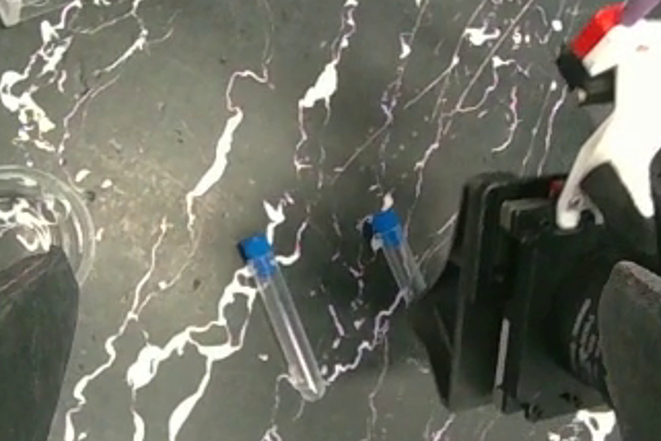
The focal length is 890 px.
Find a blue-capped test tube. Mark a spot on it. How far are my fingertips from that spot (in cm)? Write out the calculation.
Where the fingertips would meet: pixel (330, 282), depth ≈ 14.9 cm
Blue-capped test tube: pixel (254, 248), depth ≈ 42.8 cm
Ahead = object depth − fingertip depth = 42.8 − 14.9 = 27.9 cm
Right of the fingertips ≈ -4.1 cm
Down from the fingertips ≈ 1.7 cm
Distance = √(ahead² + right² + down²) = √(27.9² + (-4.1)² + 1.7²) = 28.3 cm
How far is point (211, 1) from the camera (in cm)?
43.9
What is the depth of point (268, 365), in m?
0.434
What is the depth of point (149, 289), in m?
0.414
